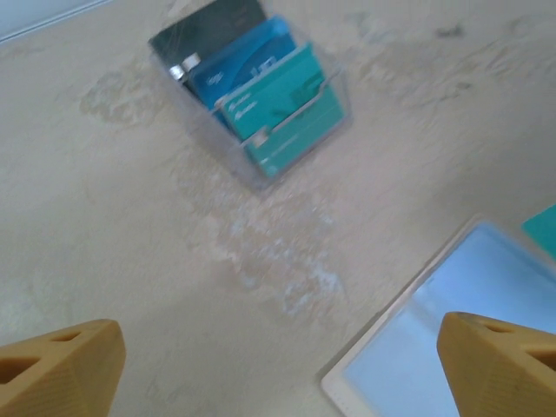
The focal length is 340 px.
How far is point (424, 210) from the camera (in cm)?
24.2
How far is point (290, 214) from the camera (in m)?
0.25
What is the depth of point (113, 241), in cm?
24.4
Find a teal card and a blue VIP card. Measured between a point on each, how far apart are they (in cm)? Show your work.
Teal card: at (257, 108), depth ≈ 23.8 cm
Blue VIP card: at (254, 52), depth ≈ 24.8 cm
Difference in the image plane ≈ 4.4 cm
Depth difference = 24.8 − 23.8 = 1.0 cm
Straight-line distance = √(difference in the image plane² + depth difference²) = √(4.4² + 1.0²) = 4.5 cm
